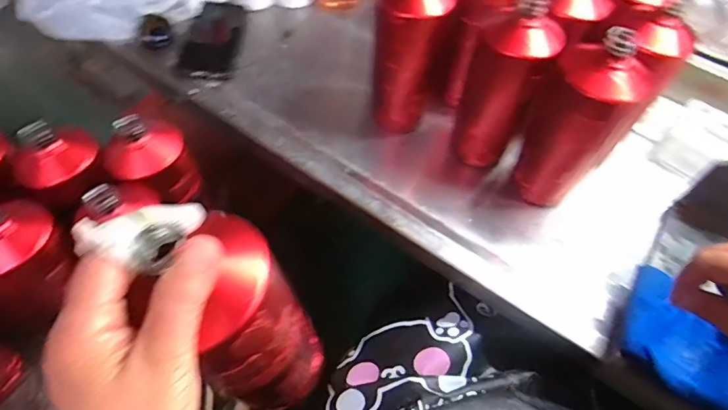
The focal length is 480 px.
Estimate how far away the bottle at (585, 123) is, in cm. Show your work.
Opposite edges: (636, 33), (517, 189)
True size ≈ 21.0 cm
Size in pixels = √((636 - 517)² + (189 - 33)²) = 196 px
Depth = focal length × true size / size in pixels = 480 × 21.0 / 196 = 51.4 cm
